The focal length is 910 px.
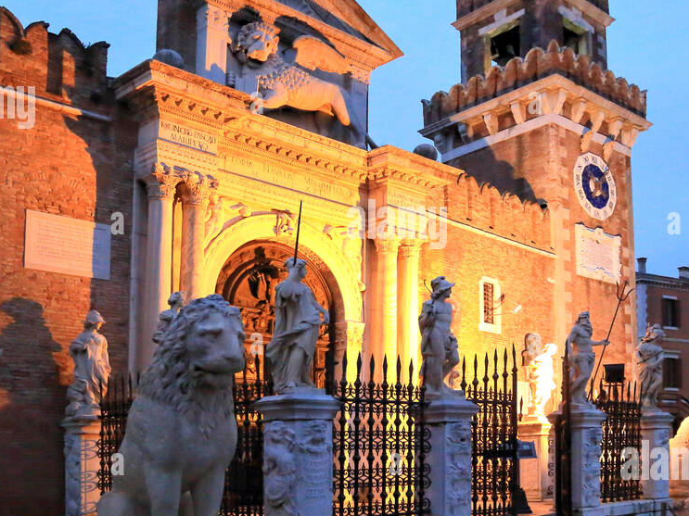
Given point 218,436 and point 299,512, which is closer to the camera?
point 218,436

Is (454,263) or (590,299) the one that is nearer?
(454,263)

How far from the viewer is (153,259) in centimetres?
1416

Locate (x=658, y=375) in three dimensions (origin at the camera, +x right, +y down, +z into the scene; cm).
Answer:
(496, 186, 1414)

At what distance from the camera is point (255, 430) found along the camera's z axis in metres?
11.0

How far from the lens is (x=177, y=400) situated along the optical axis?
6336 millimetres

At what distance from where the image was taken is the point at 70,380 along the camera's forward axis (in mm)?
13348

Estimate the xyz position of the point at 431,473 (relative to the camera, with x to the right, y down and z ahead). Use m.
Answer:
(1.05, 2.60, 10.92)

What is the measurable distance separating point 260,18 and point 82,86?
11.8ft

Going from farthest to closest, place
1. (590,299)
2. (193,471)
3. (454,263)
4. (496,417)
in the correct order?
1. (590,299)
2. (454,263)
3. (496,417)
4. (193,471)

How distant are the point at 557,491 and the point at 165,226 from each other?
705cm

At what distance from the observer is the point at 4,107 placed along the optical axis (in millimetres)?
13332

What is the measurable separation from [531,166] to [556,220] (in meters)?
1.57

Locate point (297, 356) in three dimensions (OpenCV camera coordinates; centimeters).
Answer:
(-50, 104, 968)

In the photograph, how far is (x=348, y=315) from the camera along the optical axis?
1706 centimetres

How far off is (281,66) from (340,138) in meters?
2.01

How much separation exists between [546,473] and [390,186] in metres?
6.86

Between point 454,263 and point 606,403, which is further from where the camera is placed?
point 454,263

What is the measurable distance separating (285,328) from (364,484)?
210cm

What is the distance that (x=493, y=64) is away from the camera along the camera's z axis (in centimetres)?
2491

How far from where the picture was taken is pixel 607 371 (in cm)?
1362

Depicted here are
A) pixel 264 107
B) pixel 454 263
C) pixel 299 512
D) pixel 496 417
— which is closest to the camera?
pixel 299 512

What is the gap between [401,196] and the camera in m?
17.8
